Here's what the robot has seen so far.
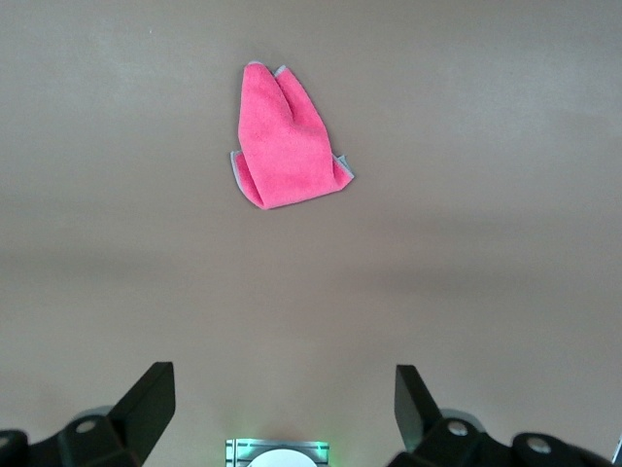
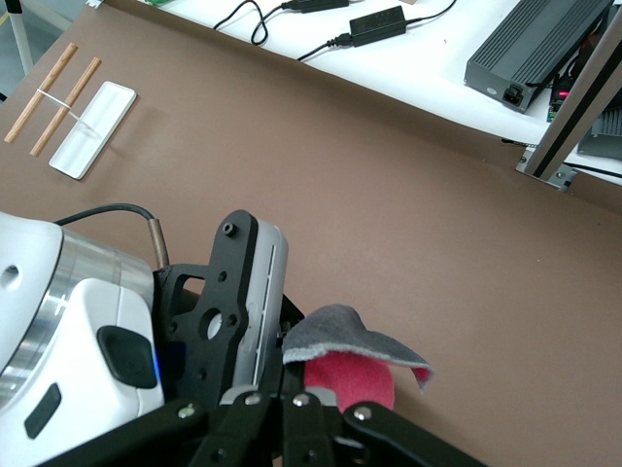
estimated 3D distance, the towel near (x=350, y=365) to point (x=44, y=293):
14.6 cm
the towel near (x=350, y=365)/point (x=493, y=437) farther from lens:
Point (x=493, y=437)
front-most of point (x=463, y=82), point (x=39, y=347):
Point (x=39, y=347)
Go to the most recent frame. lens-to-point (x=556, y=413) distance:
49.4 cm
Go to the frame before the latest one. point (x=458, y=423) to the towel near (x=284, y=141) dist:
46.7 cm
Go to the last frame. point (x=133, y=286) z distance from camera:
20.4 cm
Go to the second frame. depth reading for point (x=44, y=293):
17.0 cm
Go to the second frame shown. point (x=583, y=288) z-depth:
53.4 cm
